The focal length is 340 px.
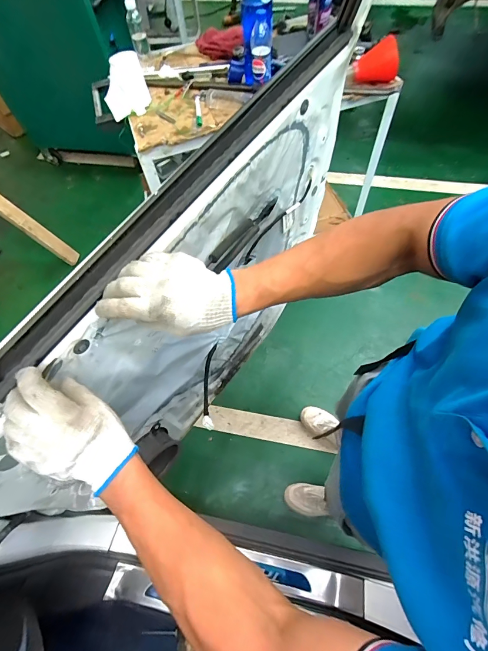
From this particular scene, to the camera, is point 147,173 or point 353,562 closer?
point 353,562

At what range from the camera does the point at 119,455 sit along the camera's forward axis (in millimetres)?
379

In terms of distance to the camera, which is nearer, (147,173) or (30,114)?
(147,173)

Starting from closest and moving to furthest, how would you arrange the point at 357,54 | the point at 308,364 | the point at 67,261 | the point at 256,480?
1. the point at 357,54
2. the point at 256,480
3. the point at 308,364
4. the point at 67,261

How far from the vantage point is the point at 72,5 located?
138.7cm

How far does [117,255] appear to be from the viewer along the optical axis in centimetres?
44.0

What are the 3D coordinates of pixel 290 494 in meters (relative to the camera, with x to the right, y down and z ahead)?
(0.174, 0.628, 1.272)

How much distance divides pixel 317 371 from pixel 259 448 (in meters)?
0.418

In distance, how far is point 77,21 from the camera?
1451 mm

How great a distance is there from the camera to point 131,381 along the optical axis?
0.587 m

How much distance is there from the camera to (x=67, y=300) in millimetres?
425

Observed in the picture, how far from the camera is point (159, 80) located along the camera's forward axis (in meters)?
1.193

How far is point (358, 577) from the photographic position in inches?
32.79

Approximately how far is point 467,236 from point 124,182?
7.153 feet

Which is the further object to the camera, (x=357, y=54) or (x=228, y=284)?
(x=357, y=54)

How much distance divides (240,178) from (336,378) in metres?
1.150

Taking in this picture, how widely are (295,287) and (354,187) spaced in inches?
76.97

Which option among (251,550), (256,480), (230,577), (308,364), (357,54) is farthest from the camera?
(308,364)

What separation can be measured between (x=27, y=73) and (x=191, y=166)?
6.400 feet

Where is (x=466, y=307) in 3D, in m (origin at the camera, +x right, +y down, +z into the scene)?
(0.209, -0.017, 0.320)

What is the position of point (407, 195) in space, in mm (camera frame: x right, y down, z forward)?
(986, -783, 2063)

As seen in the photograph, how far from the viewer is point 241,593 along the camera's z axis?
0.962ft

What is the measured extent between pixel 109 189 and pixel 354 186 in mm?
1535
